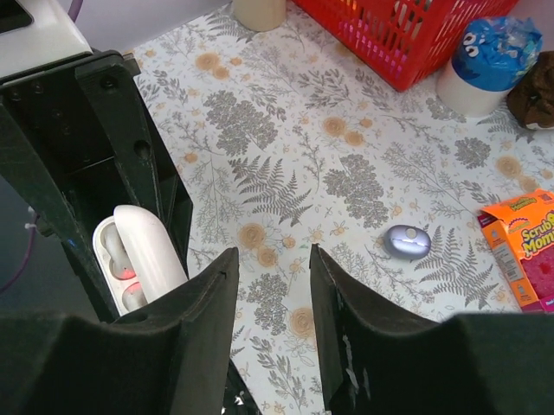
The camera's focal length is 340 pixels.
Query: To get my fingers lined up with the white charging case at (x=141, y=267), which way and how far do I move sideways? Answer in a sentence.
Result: In the left-right direction, the white charging case at (x=141, y=267) is displaced from the claw by 5.5 centimeters to the left.
